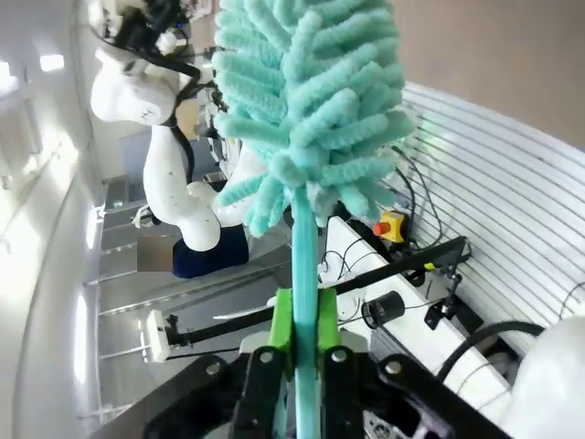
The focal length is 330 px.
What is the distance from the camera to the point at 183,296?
12.036ft

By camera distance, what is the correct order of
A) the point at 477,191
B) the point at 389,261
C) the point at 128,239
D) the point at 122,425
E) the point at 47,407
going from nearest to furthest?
1. the point at 122,425
2. the point at 477,191
3. the point at 389,261
4. the point at 47,407
5. the point at 128,239

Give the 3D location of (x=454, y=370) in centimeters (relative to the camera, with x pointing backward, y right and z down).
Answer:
(-71.2, 41.0, 36.5)

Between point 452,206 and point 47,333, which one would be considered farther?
point 47,333

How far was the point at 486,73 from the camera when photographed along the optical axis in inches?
17.29

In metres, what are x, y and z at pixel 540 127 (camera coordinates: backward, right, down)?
(-0.380, 0.371, -0.148)

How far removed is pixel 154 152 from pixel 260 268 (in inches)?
144.20

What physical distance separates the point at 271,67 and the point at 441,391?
121 mm

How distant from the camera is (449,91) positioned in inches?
20.72

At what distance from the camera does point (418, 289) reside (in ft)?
2.82

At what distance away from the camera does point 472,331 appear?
27.95 inches

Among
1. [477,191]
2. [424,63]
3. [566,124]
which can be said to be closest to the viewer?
[566,124]

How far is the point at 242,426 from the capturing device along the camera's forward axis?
2.91 inches

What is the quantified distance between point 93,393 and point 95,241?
2.41 m

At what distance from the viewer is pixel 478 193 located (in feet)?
2.22

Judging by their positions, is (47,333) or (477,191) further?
(47,333)

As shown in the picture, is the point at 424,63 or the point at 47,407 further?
the point at 47,407

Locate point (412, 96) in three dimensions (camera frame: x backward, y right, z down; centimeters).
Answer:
(-78.2, 31.4, -34.0)

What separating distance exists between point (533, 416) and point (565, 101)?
40.5cm

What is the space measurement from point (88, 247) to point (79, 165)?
1341mm

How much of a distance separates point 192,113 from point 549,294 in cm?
299.7

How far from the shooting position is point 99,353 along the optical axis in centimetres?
258.7

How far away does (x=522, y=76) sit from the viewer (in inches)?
14.96
